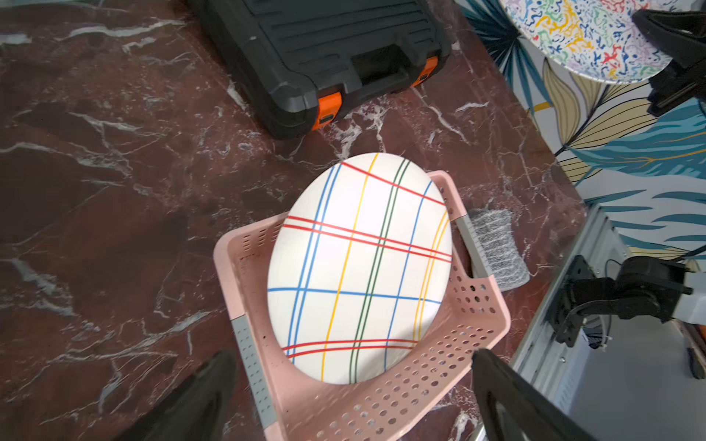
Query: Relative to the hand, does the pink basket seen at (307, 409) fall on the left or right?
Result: Left.
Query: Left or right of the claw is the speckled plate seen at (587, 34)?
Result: Right.
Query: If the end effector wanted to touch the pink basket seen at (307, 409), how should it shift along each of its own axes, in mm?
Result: Left 49 mm, down 208 mm and forward 91 mm.
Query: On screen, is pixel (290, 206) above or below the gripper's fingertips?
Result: Above.
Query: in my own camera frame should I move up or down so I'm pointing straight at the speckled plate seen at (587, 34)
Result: Up.
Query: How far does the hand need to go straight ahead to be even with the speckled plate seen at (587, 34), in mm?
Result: About 261 mm.
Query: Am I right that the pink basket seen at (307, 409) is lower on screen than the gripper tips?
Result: Yes.
